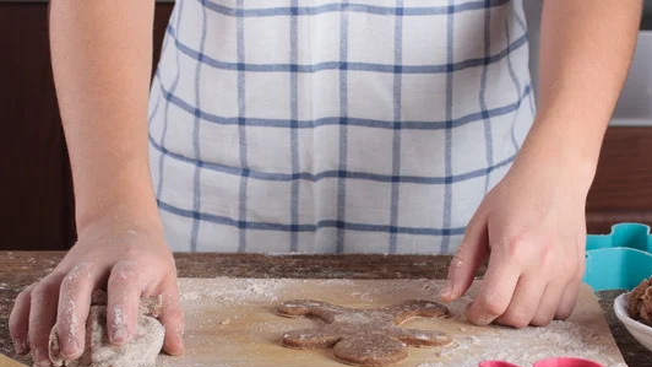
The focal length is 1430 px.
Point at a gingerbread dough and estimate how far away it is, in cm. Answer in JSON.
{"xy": [364, 330], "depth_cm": 81.4}
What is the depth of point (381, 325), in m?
0.826
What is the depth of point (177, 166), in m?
1.097
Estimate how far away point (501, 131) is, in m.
1.090
